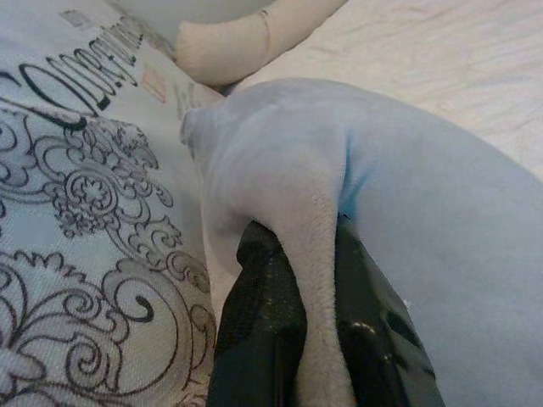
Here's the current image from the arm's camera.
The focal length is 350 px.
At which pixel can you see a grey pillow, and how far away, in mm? (408, 213), 106 mm
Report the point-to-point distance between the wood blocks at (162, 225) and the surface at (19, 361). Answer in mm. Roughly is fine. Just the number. No wood blocks in this image.
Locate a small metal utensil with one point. Small metal utensil not found.
